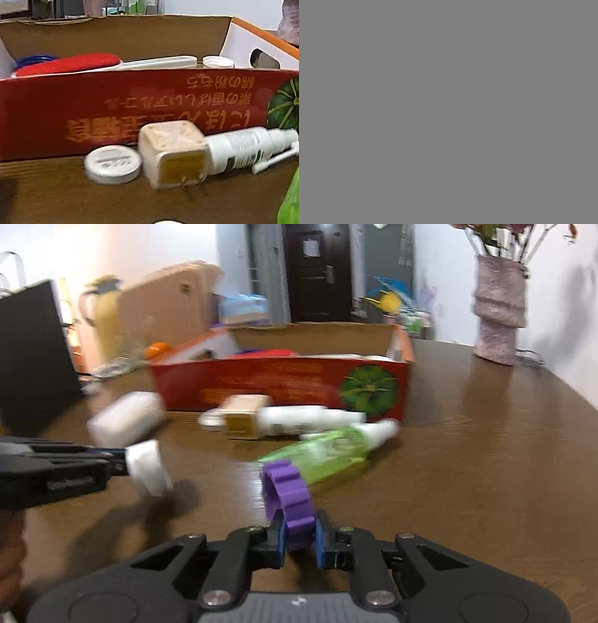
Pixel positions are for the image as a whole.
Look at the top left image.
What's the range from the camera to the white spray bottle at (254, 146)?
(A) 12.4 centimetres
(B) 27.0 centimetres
B
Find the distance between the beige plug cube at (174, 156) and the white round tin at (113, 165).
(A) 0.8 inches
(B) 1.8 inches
B
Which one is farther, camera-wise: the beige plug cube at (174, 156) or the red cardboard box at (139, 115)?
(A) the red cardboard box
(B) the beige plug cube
A
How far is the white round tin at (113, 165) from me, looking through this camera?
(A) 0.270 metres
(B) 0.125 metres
A
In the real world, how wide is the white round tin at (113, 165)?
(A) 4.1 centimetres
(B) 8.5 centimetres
A
